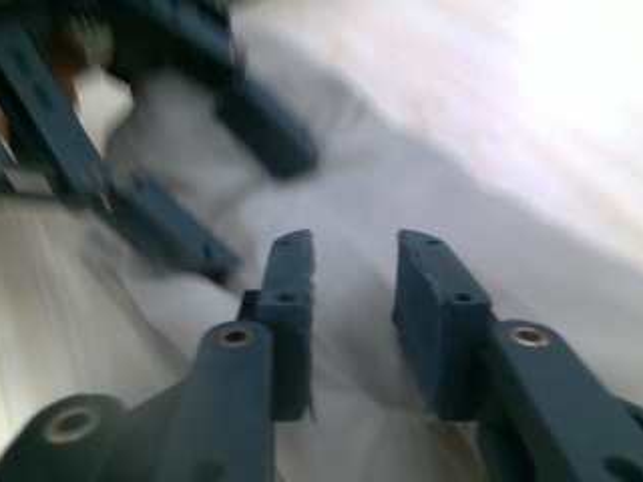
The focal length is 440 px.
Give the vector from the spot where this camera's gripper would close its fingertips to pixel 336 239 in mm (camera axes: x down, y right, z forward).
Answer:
(-7, -2, 65)

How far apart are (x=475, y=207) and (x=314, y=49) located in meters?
0.146

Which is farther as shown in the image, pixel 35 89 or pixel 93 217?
pixel 93 217

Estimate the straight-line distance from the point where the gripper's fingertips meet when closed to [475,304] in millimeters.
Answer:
43

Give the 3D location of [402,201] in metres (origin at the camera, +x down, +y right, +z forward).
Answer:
(-0.017, 0.035, 0.186)

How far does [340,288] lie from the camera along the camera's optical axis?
0.163 metres

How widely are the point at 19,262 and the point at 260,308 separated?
17.7cm

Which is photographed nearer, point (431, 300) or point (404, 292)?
point (431, 300)

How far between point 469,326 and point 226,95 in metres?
0.130

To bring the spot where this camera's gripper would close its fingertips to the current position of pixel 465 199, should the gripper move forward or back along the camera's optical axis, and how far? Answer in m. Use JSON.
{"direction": "forward", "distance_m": 0.071}

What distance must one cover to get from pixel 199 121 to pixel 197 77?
0.030 metres

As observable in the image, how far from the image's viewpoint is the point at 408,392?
0.126 m

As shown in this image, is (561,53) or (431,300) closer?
(431,300)

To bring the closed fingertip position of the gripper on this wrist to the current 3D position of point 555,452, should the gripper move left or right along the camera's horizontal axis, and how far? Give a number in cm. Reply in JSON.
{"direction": "right", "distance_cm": 1.8}

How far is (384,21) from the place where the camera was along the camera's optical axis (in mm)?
268

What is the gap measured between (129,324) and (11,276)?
69 millimetres

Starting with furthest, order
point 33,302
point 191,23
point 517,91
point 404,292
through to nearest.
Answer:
1. point 517,91
2. point 33,302
3. point 191,23
4. point 404,292

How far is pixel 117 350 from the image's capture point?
16.7cm

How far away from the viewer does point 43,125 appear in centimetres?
10.6

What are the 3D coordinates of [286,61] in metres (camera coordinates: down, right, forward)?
(-0.100, -0.020, 0.243)

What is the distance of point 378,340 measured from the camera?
14.2 centimetres

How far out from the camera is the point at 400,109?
0.221 m

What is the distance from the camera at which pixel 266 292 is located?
0.260 ft

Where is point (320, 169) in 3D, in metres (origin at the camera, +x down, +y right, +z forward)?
(-0.033, 0.000, 0.203)

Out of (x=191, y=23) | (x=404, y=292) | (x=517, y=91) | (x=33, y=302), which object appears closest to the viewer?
(x=404, y=292)

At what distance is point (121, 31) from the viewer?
15.2 centimetres

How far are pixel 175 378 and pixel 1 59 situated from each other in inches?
4.35
